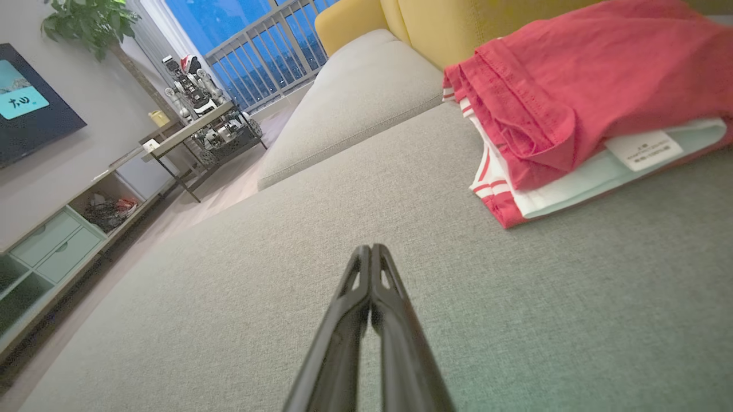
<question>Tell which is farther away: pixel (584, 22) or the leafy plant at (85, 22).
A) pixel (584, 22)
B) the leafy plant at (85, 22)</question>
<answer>B</answer>
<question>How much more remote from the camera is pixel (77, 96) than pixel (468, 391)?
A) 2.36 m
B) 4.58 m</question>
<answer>A</answer>
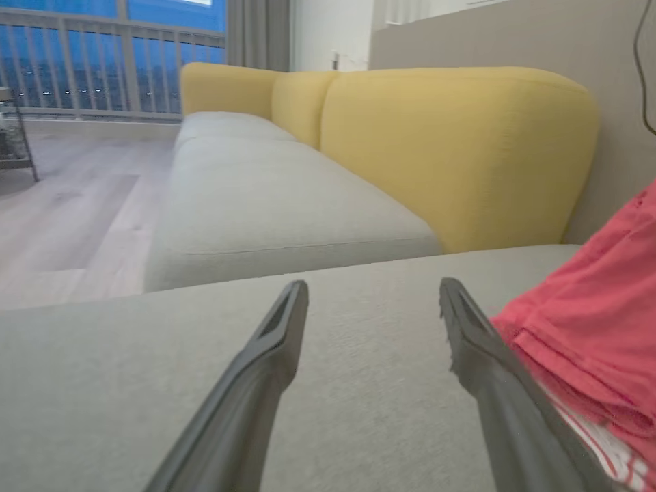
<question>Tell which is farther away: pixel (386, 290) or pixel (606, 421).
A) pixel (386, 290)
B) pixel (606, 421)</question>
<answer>A</answer>
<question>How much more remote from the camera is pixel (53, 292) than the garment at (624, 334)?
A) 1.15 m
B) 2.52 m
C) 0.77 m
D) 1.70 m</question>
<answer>C</answer>
